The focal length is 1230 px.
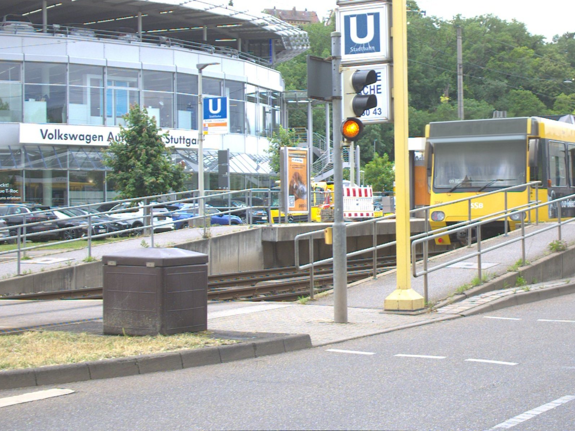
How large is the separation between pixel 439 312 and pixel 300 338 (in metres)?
4.34

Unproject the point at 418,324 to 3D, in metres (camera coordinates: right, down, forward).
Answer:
(1.54, 1.27, 14.41)

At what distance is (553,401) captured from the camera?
29.8 feet

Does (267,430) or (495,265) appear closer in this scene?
(267,430)

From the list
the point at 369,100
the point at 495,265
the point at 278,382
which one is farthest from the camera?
the point at 495,265

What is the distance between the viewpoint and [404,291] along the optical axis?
15.6 m

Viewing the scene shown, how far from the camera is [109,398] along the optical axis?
29.1 ft

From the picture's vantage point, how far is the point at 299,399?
888 centimetres

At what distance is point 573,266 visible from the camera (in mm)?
21385

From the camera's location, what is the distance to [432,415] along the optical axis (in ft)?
27.7

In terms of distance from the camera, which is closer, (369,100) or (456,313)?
(369,100)

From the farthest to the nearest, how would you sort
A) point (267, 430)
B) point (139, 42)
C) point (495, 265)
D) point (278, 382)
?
point (139, 42) > point (495, 265) > point (278, 382) > point (267, 430)

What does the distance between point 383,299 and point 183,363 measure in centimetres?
689

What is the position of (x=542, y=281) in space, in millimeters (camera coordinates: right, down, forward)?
(4113, 1051, 19775)

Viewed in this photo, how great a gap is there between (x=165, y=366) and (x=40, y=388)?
127 cm

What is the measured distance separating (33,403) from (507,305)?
9.28m

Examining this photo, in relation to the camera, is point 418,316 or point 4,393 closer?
point 4,393

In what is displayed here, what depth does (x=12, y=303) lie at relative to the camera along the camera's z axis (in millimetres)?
18093

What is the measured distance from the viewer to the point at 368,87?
1424cm

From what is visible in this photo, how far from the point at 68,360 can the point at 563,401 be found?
388 cm

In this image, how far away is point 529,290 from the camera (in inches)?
728

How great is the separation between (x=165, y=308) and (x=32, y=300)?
7170 mm

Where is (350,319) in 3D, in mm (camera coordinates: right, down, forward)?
(738, 1199, 14304)
